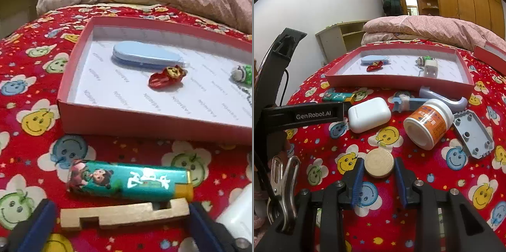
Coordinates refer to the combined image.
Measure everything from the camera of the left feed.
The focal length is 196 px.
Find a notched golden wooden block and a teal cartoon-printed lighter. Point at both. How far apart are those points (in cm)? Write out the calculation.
Notched golden wooden block: at (125, 214), depth ≈ 10.7 cm
Teal cartoon-printed lighter: at (129, 183), depth ≈ 11.7 cm
Offset in the image plane ≈ 1.7 cm
Depth offset = 11.7 - 10.7 = 1.0 cm
Distance = √(offset in the image plane² + depth offset²) = √(1.7² + 1.0²) = 2.0 cm
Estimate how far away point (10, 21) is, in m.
1.294
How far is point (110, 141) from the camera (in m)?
0.144
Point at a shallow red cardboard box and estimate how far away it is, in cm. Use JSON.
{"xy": [179, 124], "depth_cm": 12.3}
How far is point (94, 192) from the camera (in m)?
0.116
